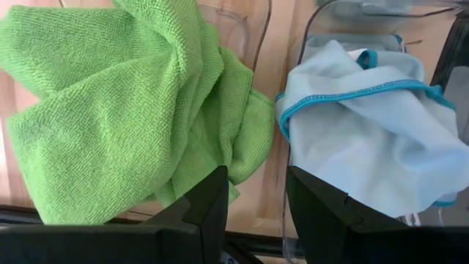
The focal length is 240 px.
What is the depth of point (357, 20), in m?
0.28
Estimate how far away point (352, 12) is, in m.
0.28
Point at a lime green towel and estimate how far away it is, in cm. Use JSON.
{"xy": [125, 103], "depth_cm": 15.1}
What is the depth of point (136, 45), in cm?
18.1
